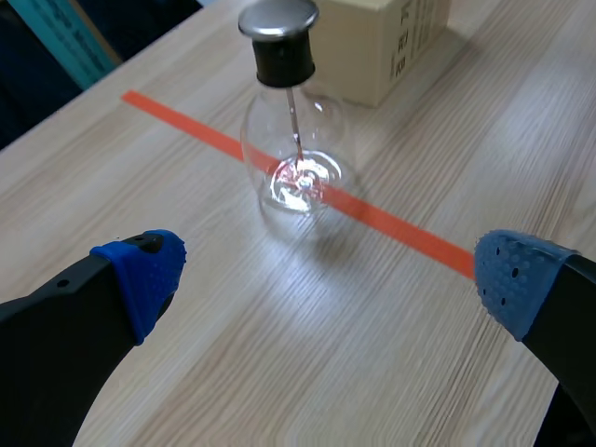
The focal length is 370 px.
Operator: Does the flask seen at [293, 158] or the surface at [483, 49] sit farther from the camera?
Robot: surface at [483, 49]
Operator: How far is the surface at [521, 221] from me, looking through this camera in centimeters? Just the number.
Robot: 28.6
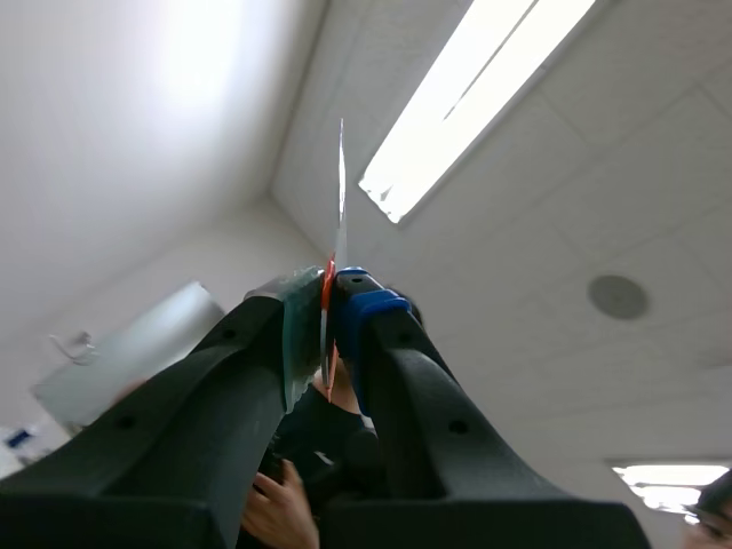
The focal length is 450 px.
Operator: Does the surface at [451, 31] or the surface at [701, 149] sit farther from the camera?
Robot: surface at [451, 31]
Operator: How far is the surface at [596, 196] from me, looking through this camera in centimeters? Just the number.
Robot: 132.4
